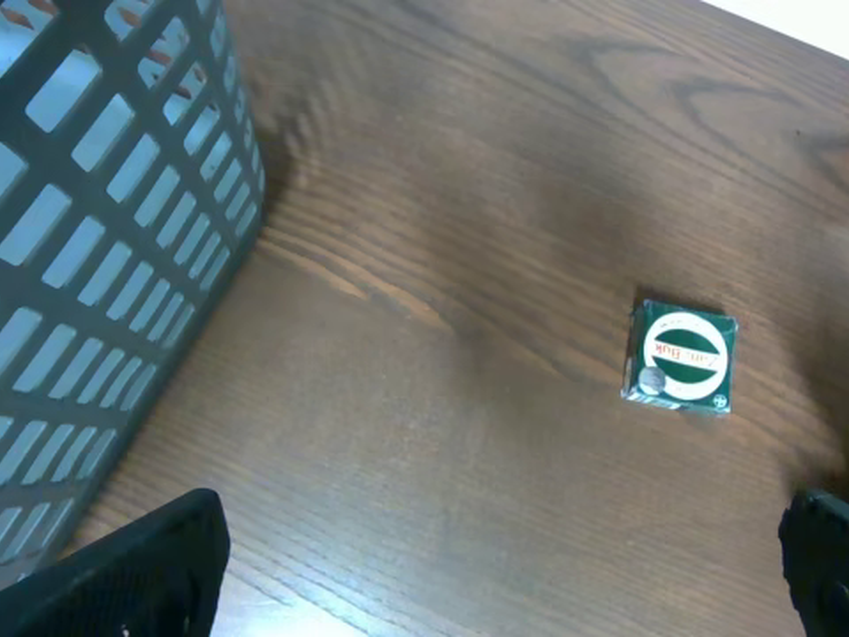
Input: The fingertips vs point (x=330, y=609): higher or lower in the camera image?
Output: The fingertips are higher in the camera image.
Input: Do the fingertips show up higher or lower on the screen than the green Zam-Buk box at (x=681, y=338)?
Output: The fingertips are lower in the frame.
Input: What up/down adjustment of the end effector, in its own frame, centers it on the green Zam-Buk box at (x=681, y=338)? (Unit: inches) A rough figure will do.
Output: The gripper's vertical error to the green Zam-Buk box at (x=681, y=338), expressed in its own frame, is 4 inches down.
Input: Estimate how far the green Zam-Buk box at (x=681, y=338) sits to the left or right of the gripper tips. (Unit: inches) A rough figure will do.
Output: Roughly 5 inches to the right for the green Zam-Buk box at (x=681, y=338).
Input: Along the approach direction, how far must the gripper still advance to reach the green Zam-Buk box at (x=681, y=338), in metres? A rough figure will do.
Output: About 0.25 metres along the axis.
